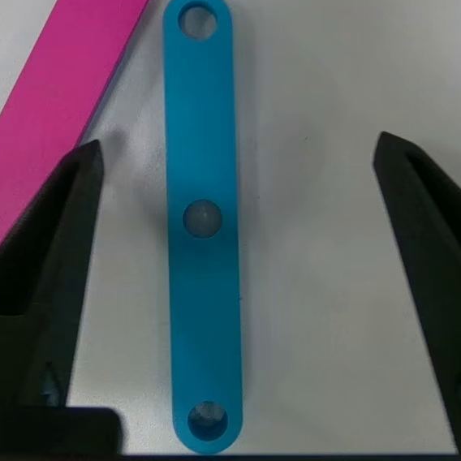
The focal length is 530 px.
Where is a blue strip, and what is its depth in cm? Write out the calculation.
Position in the image: (196, 60)
Edges: (168, 222), (237, 220)
Apparent size = sqrt((237 - 168)^2 + (222 - 220)^2) = 69 px
Actual size: about 1.7 cm
Depth = focal length * actual size / apparent size = 530 * 1.7 / 69 = 13.1 cm
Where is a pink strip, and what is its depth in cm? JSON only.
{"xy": [102, 1], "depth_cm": 12.9}
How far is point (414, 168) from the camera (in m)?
0.116
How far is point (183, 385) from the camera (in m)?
0.132
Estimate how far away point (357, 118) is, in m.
0.144
